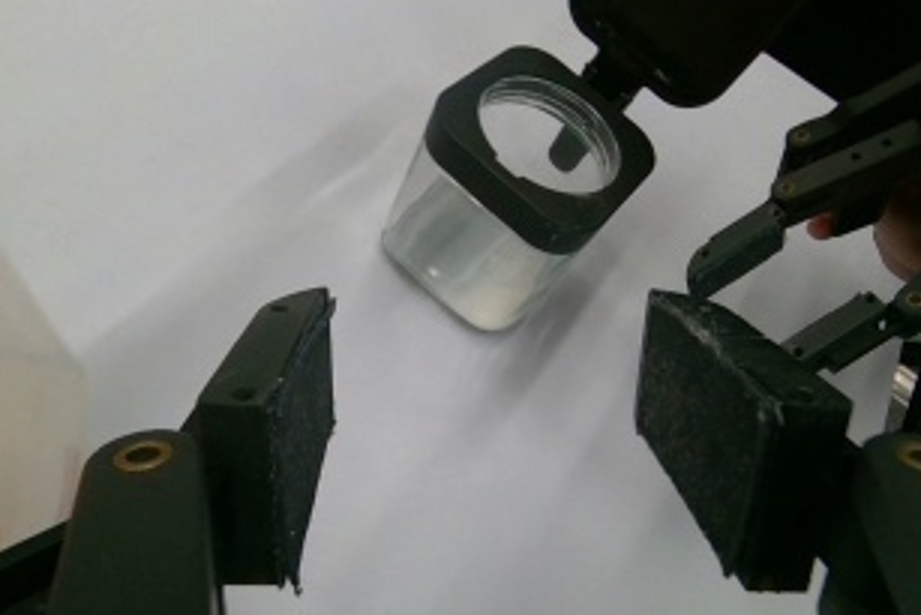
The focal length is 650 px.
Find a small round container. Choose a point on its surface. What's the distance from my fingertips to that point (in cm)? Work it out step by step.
Where the fingertips would meet: at (482, 367), depth ≈ 11.2 cm
Small round container: at (505, 202), depth ≈ 22.1 cm
Forward = object depth - fingertip depth = 22.1 - 11.2 = 10.9 cm
Right of the fingertips ≈ 1.8 cm
Down from the fingertips ≈ -5.0 cm
Distance = √(forward² + right² + down²) = √(10.9² + 1.8² + (-5.0)²) = 12.1 cm
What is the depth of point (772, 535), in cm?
7.4
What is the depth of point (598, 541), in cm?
25.8
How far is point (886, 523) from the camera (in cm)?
6.0
